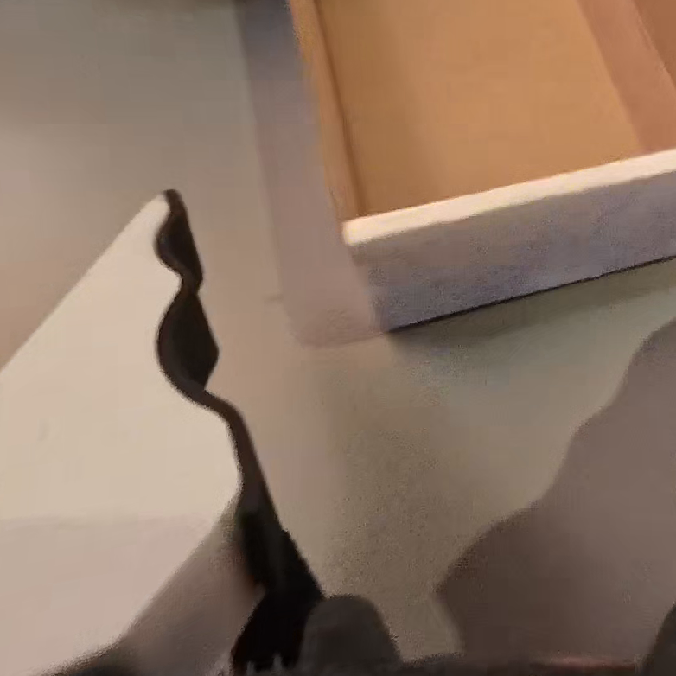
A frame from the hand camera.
Question: The surface at <382, 428> to the surface at <138, 87>, how far? A rough figure will do.
Answer: 13 cm

Question: Please tell me the depth of the surface at <233, 156> as seen from the camera. A rough figure will do.
Answer: 21 cm

Question: which one closer to camera, the surface at <51, 561> or the surface at <528, 302>?
Answer: the surface at <51, 561>

Question: Assess if the surface at <138, 87> is at a larger distance from the camera than the surface at <382, 428>. Reply YES or NO.
Answer: YES

Question: Tell me which of the surface at <133, 85> and the surface at <372, 210> is more distant from the lens.
Answer: the surface at <133, 85>

Question: How far is the surface at <233, 156> located from the surface at <133, 85>? A rough figure will do.
Answer: 4 cm

